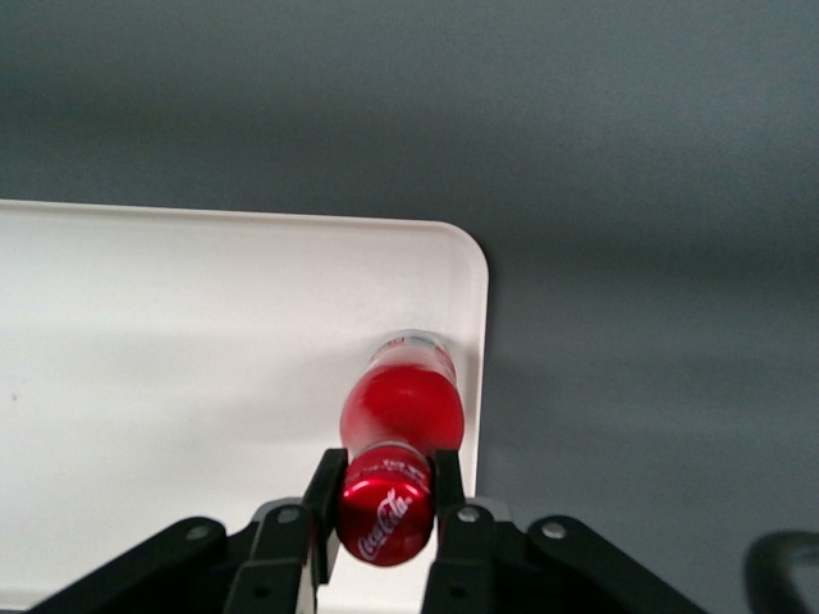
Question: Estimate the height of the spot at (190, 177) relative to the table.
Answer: 0 millimeters

